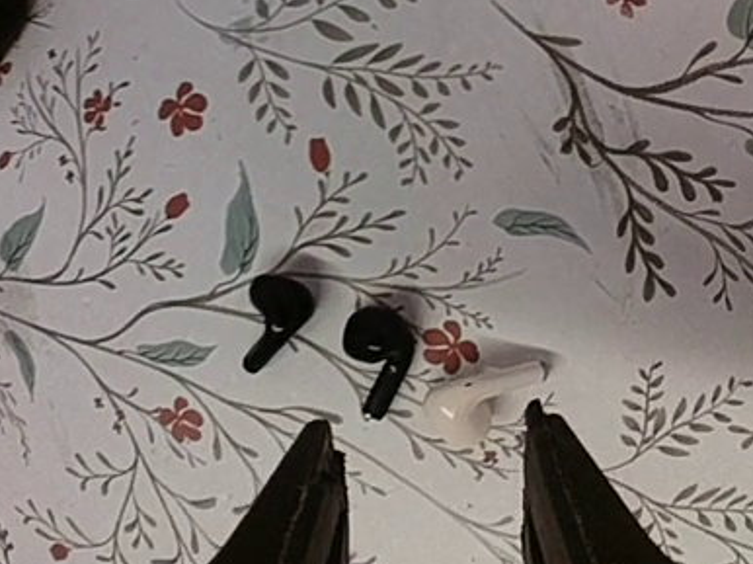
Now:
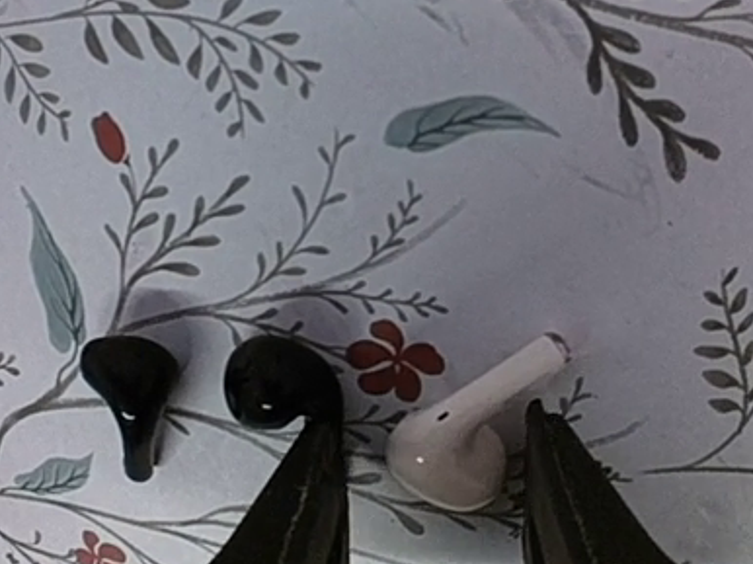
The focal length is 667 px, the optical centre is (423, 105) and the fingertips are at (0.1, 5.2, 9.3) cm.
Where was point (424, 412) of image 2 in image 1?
[455, 383]
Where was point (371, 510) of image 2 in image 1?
[396, 435]
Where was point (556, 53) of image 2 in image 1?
[606, 207]
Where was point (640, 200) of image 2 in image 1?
[622, 304]
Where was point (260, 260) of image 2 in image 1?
[393, 262]
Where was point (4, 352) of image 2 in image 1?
[176, 259]
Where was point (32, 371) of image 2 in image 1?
[194, 279]
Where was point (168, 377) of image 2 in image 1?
[307, 313]
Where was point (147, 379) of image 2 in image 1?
[295, 309]
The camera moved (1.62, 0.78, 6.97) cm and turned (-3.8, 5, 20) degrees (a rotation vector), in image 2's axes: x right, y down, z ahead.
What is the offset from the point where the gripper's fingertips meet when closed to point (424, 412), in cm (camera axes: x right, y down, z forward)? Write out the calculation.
Same point in image 1: (455, 383)
Lens distortion: significant, but it mostly cancels in the depth
Corrected for the turn = (455, 383) rotated by (3.8, -5, -20) degrees = (481, 315)
Disparity in y = 315 - 412 = -97 px
Pixels from centre = 315 - 105 = 210 px
Depth = (focal length × move down - pixels from centre × move ahead) / disparity = (667 × 0.78 - 210 × 6.97) / (-97) = (520.26 - 1463.7) / (-97) = -943.44 / (-97) = 9.7 cm
Right of the camera ≈ 0.0 cm
Down from the camera ≈ 4.8 cm
From the fingertips = (right, down, depth) - fingertips = (0.0, 4.8, 9.7) - (0.1, 5.2, 9.3) = (-0.1, -0.4, 0.4) cm
Between the fingers? maybe
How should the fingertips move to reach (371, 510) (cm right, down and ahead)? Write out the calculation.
Same point in image 1: (396, 435)
Lens distortion: too large to triangulate
Estimated depth ≈ 9.9 cm
Right of the camera ≈ -0.9 cm
Down from the camera ≈ 6.9 cm
From the fingertips = (right, down, depth) - fingertips = (-0.9, 6.9, 9.9) - (0.1, 5.2, 9.3) = (-1.0, 1.7, 0.6) cm
Between the fingers? maybe
